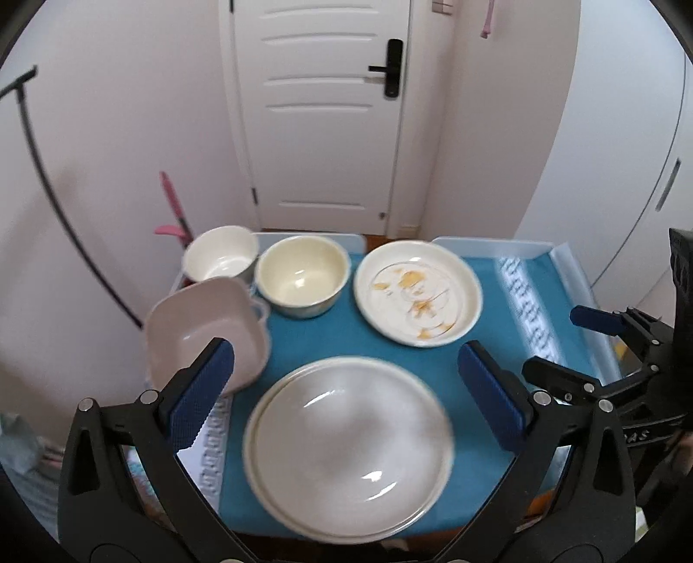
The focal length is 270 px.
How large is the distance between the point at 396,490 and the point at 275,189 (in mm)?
1306

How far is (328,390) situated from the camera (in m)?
0.27

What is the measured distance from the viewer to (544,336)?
0.34m

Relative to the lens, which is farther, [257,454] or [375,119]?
[375,119]

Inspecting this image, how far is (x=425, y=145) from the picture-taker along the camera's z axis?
1065 mm

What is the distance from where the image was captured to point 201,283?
0.32 metres

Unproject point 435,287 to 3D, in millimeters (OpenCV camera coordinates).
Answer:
(143, 22, 405)

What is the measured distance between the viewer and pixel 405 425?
253 mm

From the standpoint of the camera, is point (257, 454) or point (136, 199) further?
point (136, 199)

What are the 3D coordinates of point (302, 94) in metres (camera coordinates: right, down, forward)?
(-0.184, -0.749, 0.908)

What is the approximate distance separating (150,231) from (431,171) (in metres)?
1.21

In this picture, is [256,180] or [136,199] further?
[256,180]

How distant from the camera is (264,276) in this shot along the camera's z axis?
0.35 m

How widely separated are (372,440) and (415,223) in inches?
50.98

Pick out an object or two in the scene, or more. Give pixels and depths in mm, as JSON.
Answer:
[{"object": "cream plate", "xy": [256, 472], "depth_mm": 199}, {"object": "tan handled dish", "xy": [203, 328], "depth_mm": 338}, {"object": "white bowl", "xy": [219, 256], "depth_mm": 395}, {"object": "cream bowl", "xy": [302, 276], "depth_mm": 397}, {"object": "white plate", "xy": [348, 448], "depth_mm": 238}, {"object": "duck plate", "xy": [418, 292], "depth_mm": 397}]

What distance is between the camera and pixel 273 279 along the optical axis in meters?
0.37

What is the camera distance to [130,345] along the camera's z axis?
0.61m

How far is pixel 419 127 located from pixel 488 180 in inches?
20.70
